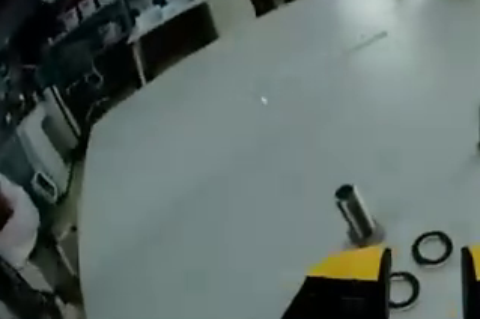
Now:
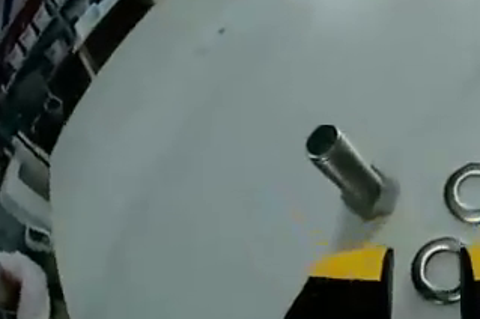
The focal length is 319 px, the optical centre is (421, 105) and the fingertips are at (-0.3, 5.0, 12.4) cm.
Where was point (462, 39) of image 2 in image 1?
[457, 143]
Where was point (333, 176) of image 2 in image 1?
[346, 217]
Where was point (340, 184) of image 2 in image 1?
[350, 222]
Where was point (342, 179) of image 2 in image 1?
[352, 220]
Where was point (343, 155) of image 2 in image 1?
[355, 205]
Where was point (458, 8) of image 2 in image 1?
[463, 116]
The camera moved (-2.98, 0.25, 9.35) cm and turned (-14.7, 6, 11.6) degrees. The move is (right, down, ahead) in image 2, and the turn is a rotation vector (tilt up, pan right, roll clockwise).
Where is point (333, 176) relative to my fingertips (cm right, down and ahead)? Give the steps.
Match in image 1: (346, 217)
Lens distortion: too large to triangulate
Estimated depth ≈ 14.4 cm
Right of the camera ≈ -4.2 cm
Down from the camera ≈ 3.4 cm
Offset = (right, down, depth) − fingertips = (-4.2, 3.4, 14.4) − (-0.3, 5.0, 12.4) = (-3.9, -1.6, 2.0) cm
Is that point where the fingertips would close? no
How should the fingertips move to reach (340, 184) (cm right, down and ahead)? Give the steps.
Match in image 1: (350, 222)
Lens distortion: too large to triangulate
Estimated depth ≈ 15.1 cm
Right of the camera ≈ -4.0 cm
Down from the camera ≈ 3.9 cm
Offset = (right, down, depth) − fingertips = (-4.0, 3.9, 15.1) − (-0.3, 5.0, 12.4) = (-3.7, -1.1, 2.7) cm
Is that point where the fingertips would close? no
